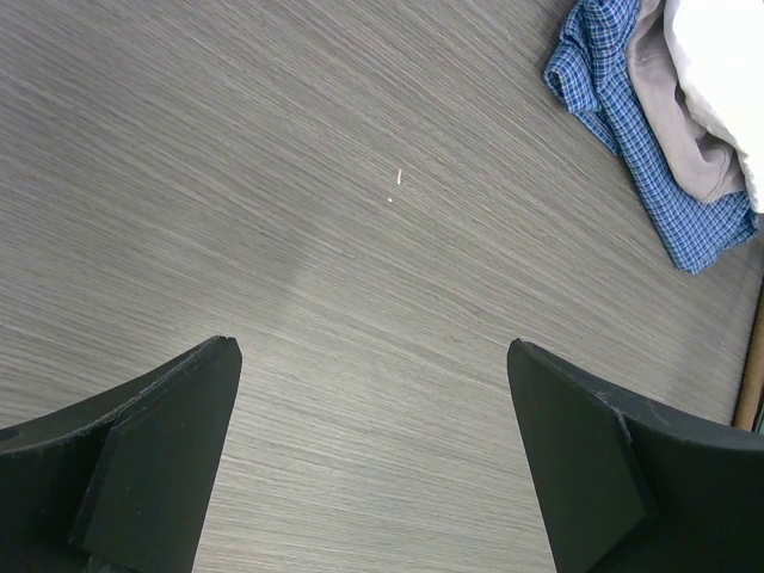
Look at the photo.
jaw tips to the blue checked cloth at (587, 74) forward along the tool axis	28 centimetres.
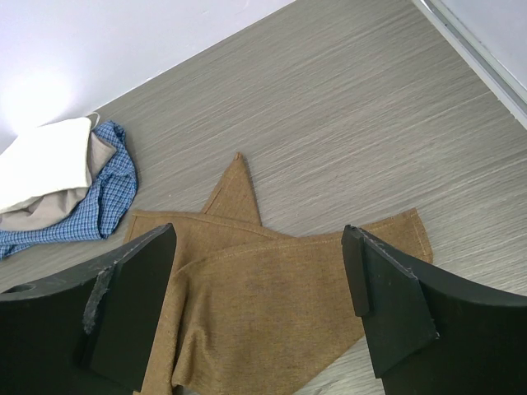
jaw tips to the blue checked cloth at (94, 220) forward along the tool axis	19 centimetres.
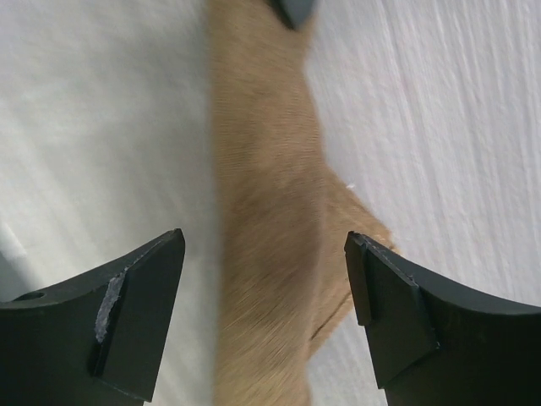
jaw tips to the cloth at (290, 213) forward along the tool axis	3 centimetres.
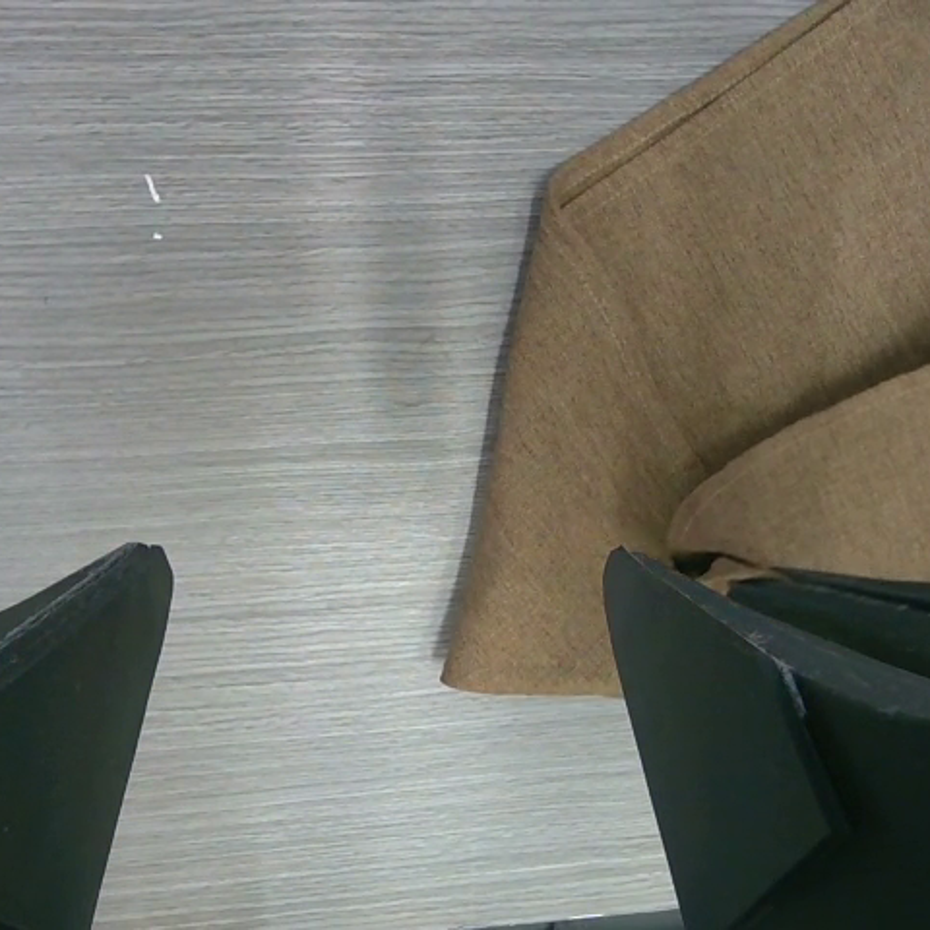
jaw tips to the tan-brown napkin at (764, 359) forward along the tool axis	16 centimetres.
